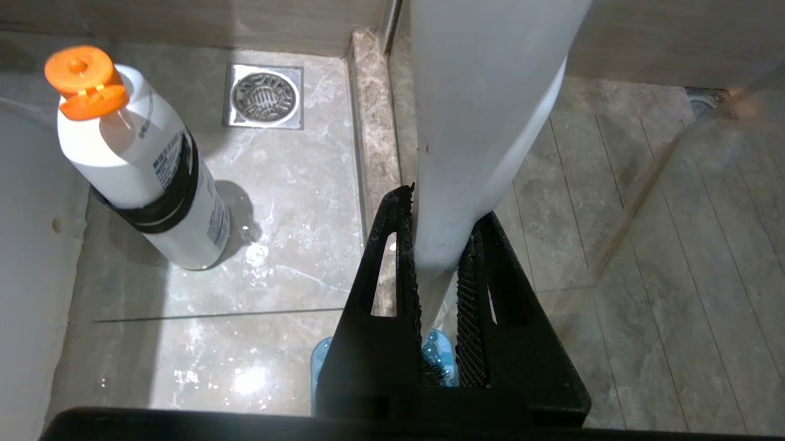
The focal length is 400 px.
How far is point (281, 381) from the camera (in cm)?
41.4
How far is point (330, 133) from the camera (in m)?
0.537
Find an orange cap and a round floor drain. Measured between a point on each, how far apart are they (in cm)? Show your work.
Orange cap: pixel (80, 71), depth ≈ 20.8 cm
Round floor drain: pixel (262, 95), depth ≈ 53.1 cm
Difference across the image ≈ 9.2 cm
Depth difference = 53.1 - 20.8 = 32.3 cm
Distance = √(difference across the image² + depth difference²) = √(9.2² + 32.3²) = 33.6 cm
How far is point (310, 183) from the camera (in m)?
0.504
